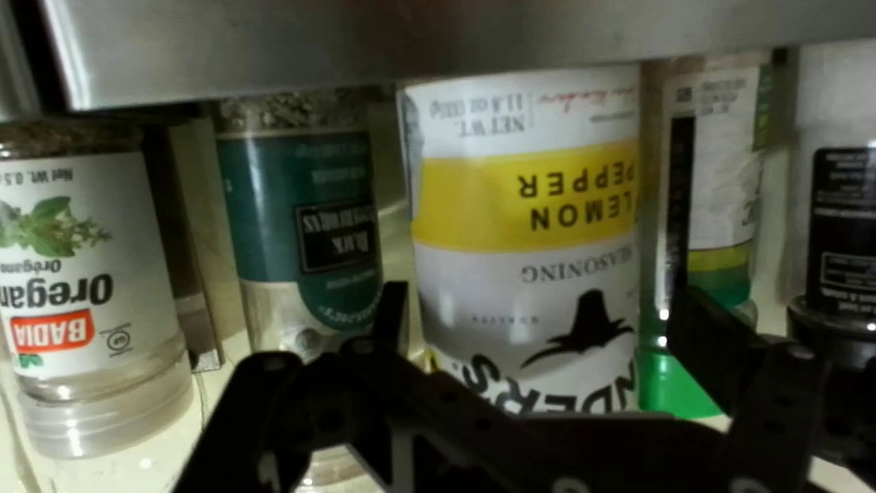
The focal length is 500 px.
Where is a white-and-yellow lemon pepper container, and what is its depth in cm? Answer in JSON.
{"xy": [527, 198], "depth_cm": 11.8}
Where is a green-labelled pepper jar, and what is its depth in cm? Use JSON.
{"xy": [300, 225], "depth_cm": 13.0}
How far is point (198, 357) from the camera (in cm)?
19.3
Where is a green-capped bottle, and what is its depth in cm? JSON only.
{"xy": [718, 225], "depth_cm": 15.7}
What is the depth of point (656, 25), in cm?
10.9
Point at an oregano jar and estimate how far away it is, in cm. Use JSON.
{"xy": [89, 274], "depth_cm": 13.5}
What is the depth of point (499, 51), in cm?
10.6
